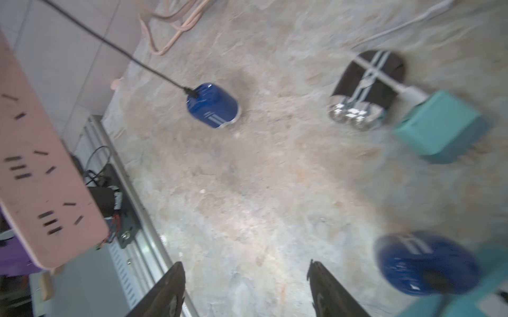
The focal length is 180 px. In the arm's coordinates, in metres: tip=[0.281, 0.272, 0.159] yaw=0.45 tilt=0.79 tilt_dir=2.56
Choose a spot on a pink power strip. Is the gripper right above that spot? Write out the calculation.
Pink power strip: at (41, 178)
Spot straight below the gripper: (300, 234)
Error right in the image ≈ -0.148 m
Error up in the image ≈ 0.048 m
Image right, in the arm's axes = (cos(yaw), sin(yaw)) = (cos(0.45), sin(0.45)) = (0.900, 0.435)
Image up, in the arm's axes = (-sin(yaw), cos(yaw)) = (-0.435, 0.900)
Move = error right × image right + error up × image up = -0.148 × (0.900, 0.435) + 0.048 × (-0.435, 0.900) = (-0.154, -0.021) m
New position = tip + move = (0.281, 0.272) + (-0.154, -0.021) = (0.127, 0.251) m
Length of the move = √((-0.154)² + (-0.021)²) = 0.155 m
Lined up (within 0.02 m)? 0.155 ≥ 0.02, so no
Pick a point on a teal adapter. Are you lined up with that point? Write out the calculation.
Teal adapter: at (439, 127)
Spot straight below the gripper: (300, 234)
Error right in the image ≈ 0.125 m
Error up in the image ≈ 0.093 m
Image right, in the arm's axes = (cos(yaw), sin(yaw)) = (cos(0.45), sin(0.45)) = (0.900, 0.435)
Image up, in the arm's axes = (-sin(yaw), cos(yaw)) = (-0.435, 0.900)
Move = error right × image right + error up × image up = 0.125 × (0.900, 0.435) + 0.093 × (-0.435, 0.900) = (0.072, 0.138) m
New position = tip + move = (0.281, 0.272) + (0.072, 0.138) = (0.353, 0.410) m
Length of the move = √(0.072² + 0.138²) = 0.156 m
Lined up (within 0.02 m)? 0.156 ≥ 0.02, so no
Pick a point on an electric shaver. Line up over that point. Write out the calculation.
Electric shaver: at (363, 91)
Spot straight below the gripper: (300, 234)
Error right in the image ≈ 0.075 m
Error up in the image ≈ 0.137 m
Image right, in the arm's axes = (cos(yaw), sin(yaw)) = (cos(0.45), sin(0.45)) = (0.900, 0.435)
Image up, in the arm's axes = (-sin(yaw), cos(yaw)) = (-0.435, 0.900)
Move = error right × image right + error up × image up = 0.075 × (0.900, 0.435) + 0.137 × (-0.435, 0.900) = (0.008, 0.156) m
New position = tip + move = (0.281, 0.272) + (0.008, 0.156) = (0.289, 0.428) m
Length of the move = √(0.008² + 0.156²) = 0.156 m
Lined up before the move (within 0.02 m)? 0.156 ≥ 0.02, so no
